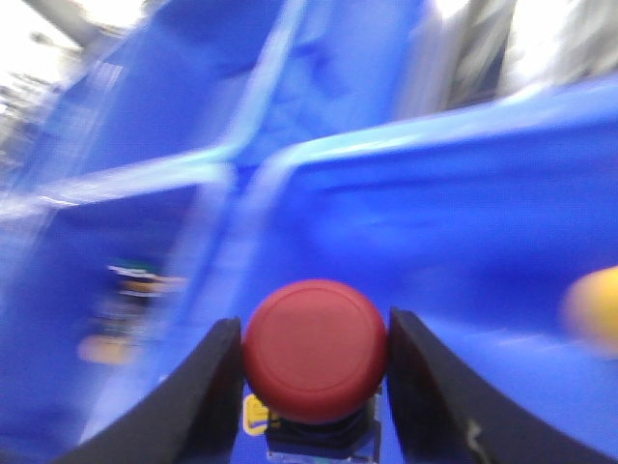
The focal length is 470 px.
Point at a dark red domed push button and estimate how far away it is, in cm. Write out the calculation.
Position in the image: (314, 343)
Opposite edges: (315, 279), (315, 423)
Size in pixels = 423 − 279 = 144 px
True size ≈ 3.4 cm
Distance from the camera = focal length × true size / size in pixels = 470 × 3.4 / 144 = 11.1 cm
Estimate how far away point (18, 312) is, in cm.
56.9
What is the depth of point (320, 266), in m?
0.28
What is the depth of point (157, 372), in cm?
25.9
